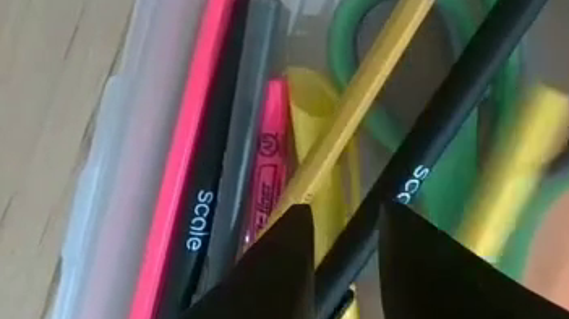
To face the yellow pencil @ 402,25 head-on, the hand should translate 1.6 cm to the right and 3.5 cm up.
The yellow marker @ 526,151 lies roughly 5.6 cm from the fingertips.
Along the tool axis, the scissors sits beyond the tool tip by 2.9 cm.
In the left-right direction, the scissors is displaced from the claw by 3.0 cm to the right.
